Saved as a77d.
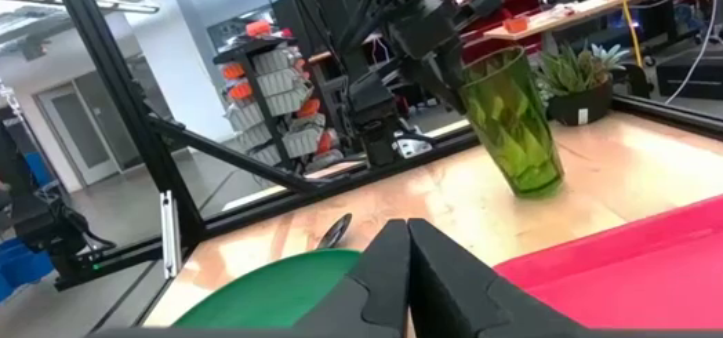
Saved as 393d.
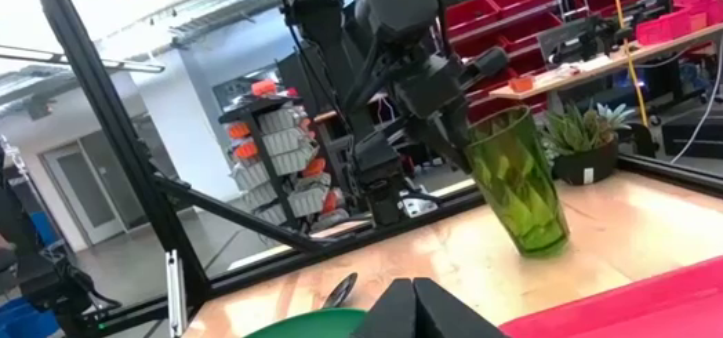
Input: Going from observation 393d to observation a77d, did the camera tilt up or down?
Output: down
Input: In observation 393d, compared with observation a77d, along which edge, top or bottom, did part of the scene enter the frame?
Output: top
